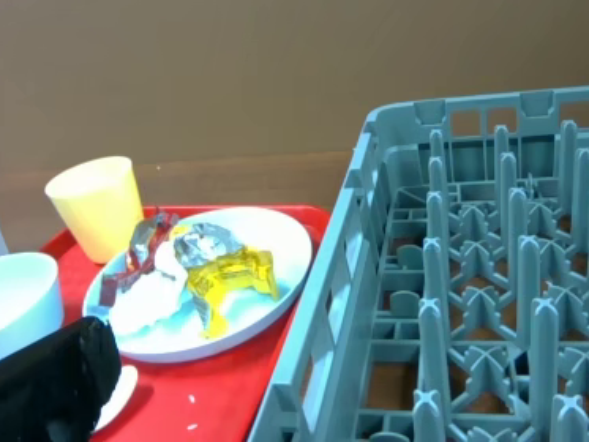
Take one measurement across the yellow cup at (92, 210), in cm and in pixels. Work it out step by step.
True size ≈ 6.6 cm
Edges: (69, 226), (135, 183)
Apparent size = sqrt((135 - 69)^2 + (226 - 183)^2) = 79 px
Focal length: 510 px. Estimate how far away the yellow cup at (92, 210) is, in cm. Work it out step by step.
Distance from the camera = focal length * true size / apparent size = 510 * 6.6 / 79 = 42.6 cm
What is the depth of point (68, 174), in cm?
47.9
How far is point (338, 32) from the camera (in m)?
0.598
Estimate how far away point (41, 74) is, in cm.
68.8
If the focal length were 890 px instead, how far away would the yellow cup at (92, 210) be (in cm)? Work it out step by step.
Distance from the camera = focal length * true size / apparent size = 890 * 6.6 / 79 = 74.4 cm
